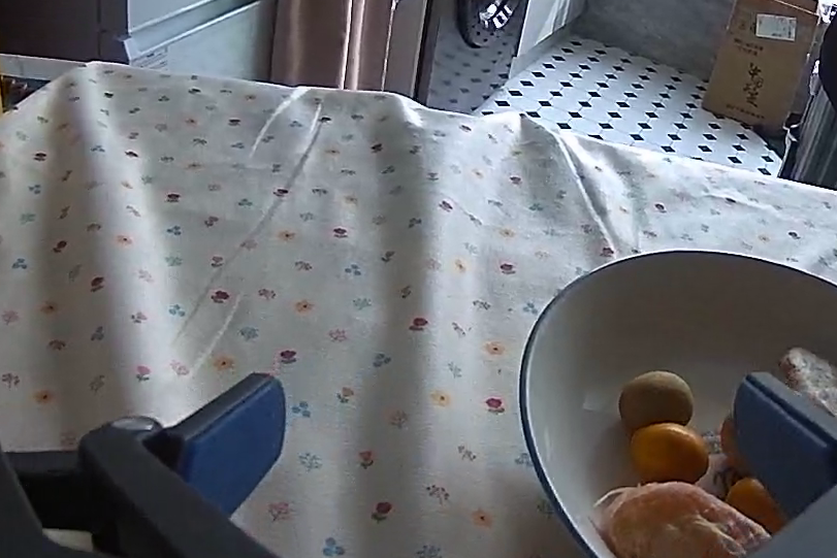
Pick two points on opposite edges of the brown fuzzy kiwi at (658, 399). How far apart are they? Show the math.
Actual size ~ 2.8 cm
Edges: (619, 406), (692, 393)
Apparent size = sqrt((692 - 619)**2 + (406 - 393)**2) = 74 px
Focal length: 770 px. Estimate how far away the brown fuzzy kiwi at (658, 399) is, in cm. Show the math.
Distance from the camera = focal length * actual size / apparent size = 770 * 2.8 / 74 = 29.1 cm
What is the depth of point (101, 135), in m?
0.372
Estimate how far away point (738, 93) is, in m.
2.415
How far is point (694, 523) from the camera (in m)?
0.226
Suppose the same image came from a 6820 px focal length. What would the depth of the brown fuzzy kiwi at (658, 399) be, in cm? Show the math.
Distance from the camera = focal length * actual size / apparent size = 6820 * 2.8 / 74 = 258.1 cm
